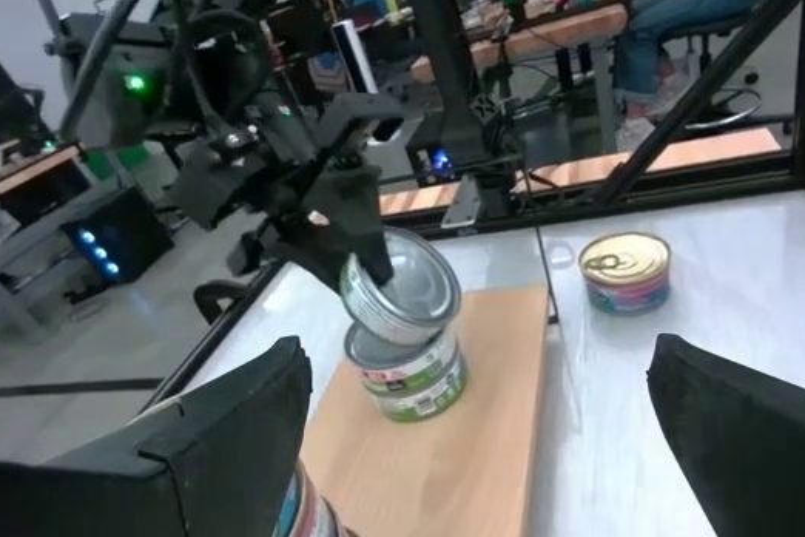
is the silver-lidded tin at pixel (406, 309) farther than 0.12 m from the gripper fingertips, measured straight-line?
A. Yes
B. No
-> A.
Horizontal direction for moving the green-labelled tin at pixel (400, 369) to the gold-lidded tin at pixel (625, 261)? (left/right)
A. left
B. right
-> B.
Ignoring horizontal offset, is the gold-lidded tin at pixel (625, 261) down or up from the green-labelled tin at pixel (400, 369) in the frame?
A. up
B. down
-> A.
